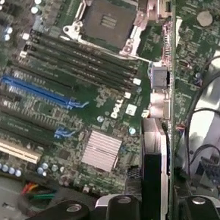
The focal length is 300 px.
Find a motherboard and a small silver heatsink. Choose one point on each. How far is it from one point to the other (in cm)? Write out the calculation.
Motherboard: at (51, 76), depth ≈ 38.7 cm
Small silver heatsink: at (101, 150), depth ≈ 38.6 cm
Difference across the image ≈ 11.6 cm
Depth difference = 38.7 − 38.6 = 0.1 cm
Distance = √(difference across the image² + depth difference²) = √(11.6² + 0.1²) = 11.6 cm
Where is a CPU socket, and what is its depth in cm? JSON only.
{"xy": [105, 15], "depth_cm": 38.5}
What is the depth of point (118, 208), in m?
0.099
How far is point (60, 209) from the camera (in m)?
0.097
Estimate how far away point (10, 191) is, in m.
0.365
